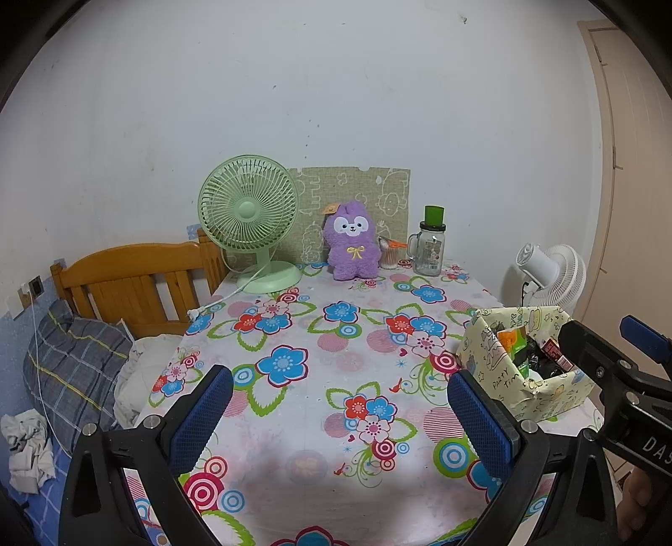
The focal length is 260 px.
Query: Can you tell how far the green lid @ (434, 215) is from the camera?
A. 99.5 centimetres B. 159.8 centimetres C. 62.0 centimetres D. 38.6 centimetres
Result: C
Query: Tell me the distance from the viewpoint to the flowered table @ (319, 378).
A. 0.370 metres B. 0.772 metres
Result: A
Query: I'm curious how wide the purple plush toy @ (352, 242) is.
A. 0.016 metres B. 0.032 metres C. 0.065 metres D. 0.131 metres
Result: D
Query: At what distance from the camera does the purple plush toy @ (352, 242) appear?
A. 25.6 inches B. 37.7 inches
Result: A
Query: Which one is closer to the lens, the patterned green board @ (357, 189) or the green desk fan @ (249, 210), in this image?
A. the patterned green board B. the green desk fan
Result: B
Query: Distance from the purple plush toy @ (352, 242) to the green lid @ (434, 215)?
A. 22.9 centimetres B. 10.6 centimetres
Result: A
